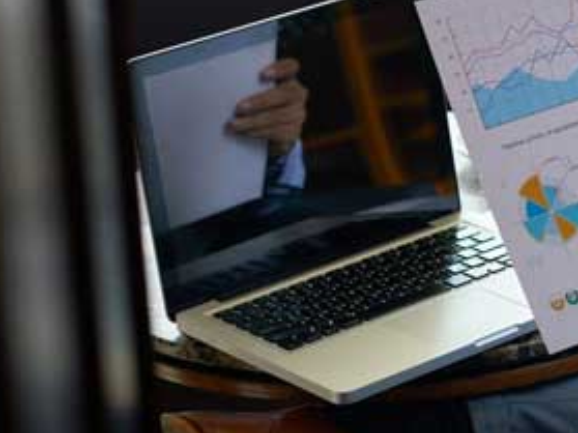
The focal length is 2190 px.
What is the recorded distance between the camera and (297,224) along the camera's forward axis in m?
1.95

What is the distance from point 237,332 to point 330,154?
0.66ft

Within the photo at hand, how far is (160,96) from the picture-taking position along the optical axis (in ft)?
6.08

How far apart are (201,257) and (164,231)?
5 centimetres

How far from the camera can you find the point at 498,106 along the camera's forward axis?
68.7 inches

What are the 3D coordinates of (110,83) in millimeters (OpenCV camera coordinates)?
(-26, -20, 335)

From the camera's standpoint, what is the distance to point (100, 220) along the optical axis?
33 cm

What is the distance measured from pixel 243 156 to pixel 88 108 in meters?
1.59

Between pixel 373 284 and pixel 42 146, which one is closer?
pixel 42 146

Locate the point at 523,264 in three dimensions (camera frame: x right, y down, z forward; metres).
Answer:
(0.18, 0.04, 1.72)

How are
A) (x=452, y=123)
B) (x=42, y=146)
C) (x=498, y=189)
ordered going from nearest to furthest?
(x=42, y=146) < (x=498, y=189) < (x=452, y=123)

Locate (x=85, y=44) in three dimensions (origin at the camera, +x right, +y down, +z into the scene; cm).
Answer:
(-3, -3, 33)

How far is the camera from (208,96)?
1.88 meters

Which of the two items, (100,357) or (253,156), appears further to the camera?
(253,156)

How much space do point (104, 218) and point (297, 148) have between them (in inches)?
63.0

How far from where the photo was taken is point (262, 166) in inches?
75.7

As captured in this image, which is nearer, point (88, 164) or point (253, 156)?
point (88, 164)

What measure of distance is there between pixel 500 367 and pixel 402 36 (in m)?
0.34

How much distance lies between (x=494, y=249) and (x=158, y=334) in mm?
302

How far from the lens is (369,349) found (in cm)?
179

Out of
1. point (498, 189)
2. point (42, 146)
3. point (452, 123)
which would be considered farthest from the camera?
point (452, 123)

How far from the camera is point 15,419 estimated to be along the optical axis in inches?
12.5

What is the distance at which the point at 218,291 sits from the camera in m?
1.91
